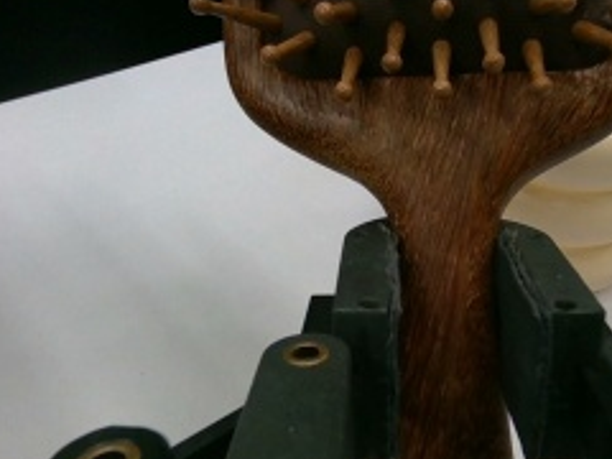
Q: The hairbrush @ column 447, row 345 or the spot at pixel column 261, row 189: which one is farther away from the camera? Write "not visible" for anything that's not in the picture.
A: spot at pixel column 261, row 189
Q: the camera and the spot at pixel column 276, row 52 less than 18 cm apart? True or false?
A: true
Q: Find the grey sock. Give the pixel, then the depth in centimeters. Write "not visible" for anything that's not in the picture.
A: not visible
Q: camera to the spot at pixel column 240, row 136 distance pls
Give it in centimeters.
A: 42.7
